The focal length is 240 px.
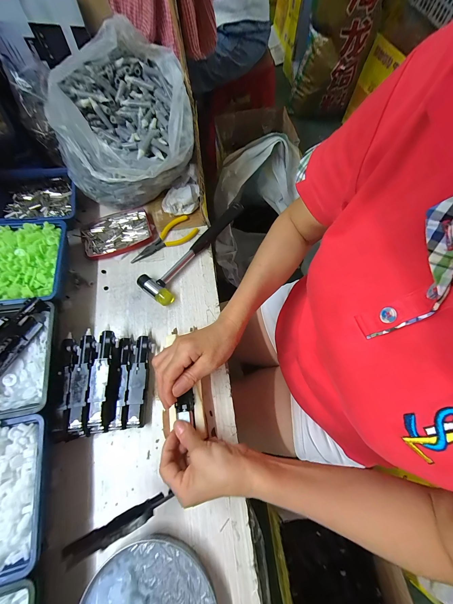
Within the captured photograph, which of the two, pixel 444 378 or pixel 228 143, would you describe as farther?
pixel 228 143

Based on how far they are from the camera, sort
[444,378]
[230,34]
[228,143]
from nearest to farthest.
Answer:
[444,378] → [230,34] → [228,143]

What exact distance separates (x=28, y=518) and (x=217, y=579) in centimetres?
21.4

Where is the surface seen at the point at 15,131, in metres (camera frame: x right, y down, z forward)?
(-0.363, -0.294, 0.406)

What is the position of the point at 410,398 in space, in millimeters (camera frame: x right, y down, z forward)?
(132, 69, 169)

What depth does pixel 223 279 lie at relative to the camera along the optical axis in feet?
2.41

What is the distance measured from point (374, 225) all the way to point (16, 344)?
435 millimetres

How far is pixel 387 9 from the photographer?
134.8cm

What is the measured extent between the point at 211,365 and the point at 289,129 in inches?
43.23

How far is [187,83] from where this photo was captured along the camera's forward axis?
1.210ft

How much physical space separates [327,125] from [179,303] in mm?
1790

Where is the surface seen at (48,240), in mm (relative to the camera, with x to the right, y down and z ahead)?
(-277, -96, 368)

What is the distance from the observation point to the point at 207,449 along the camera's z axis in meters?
0.25

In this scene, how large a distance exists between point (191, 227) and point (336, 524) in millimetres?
445

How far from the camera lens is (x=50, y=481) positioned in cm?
29.4

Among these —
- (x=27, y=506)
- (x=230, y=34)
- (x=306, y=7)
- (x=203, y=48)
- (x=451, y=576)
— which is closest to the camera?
(x=451, y=576)

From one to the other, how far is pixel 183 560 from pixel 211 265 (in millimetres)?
384

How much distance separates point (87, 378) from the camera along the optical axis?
30.7 centimetres

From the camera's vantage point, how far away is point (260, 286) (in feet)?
1.08

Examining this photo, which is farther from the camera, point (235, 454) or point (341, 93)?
point (341, 93)

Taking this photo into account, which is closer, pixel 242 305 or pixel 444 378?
pixel 444 378

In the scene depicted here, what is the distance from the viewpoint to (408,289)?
0.18m

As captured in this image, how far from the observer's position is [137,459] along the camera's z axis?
0.30 meters
